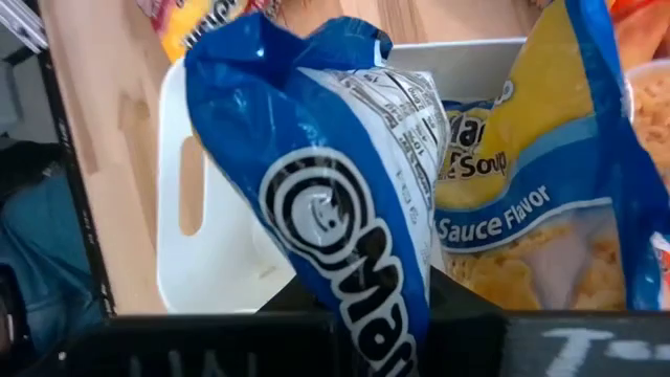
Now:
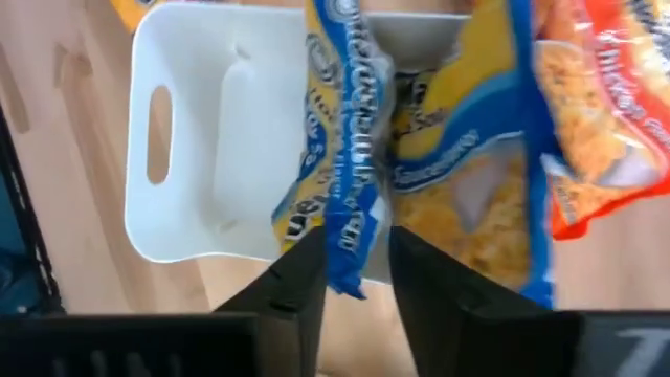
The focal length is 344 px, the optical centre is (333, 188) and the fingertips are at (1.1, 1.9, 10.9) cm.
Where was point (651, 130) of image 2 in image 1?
out of view
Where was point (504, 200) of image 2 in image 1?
[591, 294]
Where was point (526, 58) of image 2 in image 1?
[613, 99]
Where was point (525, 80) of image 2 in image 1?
[606, 131]
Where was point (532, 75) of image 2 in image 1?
[625, 122]
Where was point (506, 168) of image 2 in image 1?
[592, 246]
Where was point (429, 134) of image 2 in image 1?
[484, 185]
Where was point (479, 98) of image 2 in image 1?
[548, 150]
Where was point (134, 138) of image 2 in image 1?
[164, 194]
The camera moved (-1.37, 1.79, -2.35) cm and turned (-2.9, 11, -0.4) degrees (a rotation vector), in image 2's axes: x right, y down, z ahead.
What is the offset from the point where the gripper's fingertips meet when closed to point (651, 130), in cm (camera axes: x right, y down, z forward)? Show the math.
Match in image 1: out of view, so can't triangulate
Depth by eye ≈ 17.3 cm
Right of the camera ≈ 16.2 cm
Down from the camera ≈ -3.0 cm
From the fingertips = (right, down, depth) - fingertips = (16.2, -3.0, 17.3) - (1.1, 1.9, 10.9) = (15.1, -4.9, 6.4) cm
Between the fingers? no
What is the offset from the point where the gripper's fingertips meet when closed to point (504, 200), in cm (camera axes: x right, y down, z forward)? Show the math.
Match in image 1: (591, 294)
Lens distortion: small
Corrected for the turn = (591, 294) rotated by (2.9, -11, 0.4) degrees = (497, 266)
Parallax in y = 266 - 200 = 66 px
Pixels from centre = 266 - 188 = 78 px
Depth = (focal length · move down - pixels from centre · move ahead) / parallax = (344 · 1.79 - 78 · (-2.35)) / 66 = (615.76 - (-183.3)) / 66 = 799.06 / 66 = 12.1 cm
Right of the camera = (x - centre x) · depth / focal length = (504 - 333) · 12.1 / 344 = 6.0 cm
Down from the camera = (y - centre y) · depth / focal length = (200 - 188) · 12.1 / 344 = 0.4 cm
From the fingertips = (right, down, depth) - fingertips = (6.0, 0.4, 12.1) - (1.1, 1.9, 10.9) = (4.9, -1.5, 1.2) cm
Between the fingers? no
